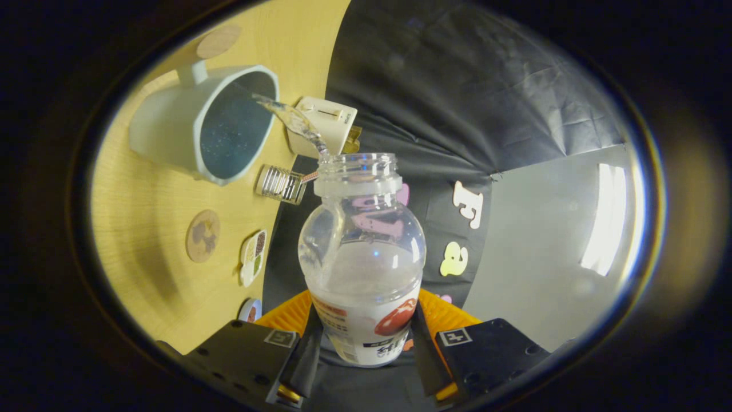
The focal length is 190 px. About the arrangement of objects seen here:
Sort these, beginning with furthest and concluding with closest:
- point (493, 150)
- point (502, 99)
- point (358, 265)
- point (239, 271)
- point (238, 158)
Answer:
point (493, 150) → point (502, 99) → point (239, 271) → point (238, 158) → point (358, 265)

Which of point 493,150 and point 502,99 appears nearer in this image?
point 502,99

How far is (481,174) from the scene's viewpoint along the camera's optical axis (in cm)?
140.1

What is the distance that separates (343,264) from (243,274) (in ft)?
1.341

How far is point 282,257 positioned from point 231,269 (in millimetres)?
472

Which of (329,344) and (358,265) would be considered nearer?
(358,265)

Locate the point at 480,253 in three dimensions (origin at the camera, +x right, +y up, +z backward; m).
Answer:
(0.918, -0.387, -1.340)

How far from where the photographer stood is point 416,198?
1.082 metres

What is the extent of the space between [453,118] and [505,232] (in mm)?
1235

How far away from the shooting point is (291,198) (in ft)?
1.383

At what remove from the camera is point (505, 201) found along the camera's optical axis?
56.21 inches

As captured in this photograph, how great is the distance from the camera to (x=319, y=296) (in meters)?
0.085

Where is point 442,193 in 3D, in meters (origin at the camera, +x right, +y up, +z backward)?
(0.477, 0.149, -1.177)

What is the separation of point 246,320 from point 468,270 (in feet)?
4.707

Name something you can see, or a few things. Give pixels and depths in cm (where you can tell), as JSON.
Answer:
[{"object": "cup", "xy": [199, 123]}, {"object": "wooden table", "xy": [143, 229]}, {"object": "bottle", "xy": [362, 260], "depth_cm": 8.0}, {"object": "pale box", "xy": [322, 126], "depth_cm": 39.8}, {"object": "round coaster", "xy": [202, 234]}, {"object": "thin clear stream", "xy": [292, 119]}]

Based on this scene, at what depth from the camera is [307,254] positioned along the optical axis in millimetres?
87

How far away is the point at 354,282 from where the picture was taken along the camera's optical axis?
79 mm

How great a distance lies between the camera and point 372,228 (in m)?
0.082
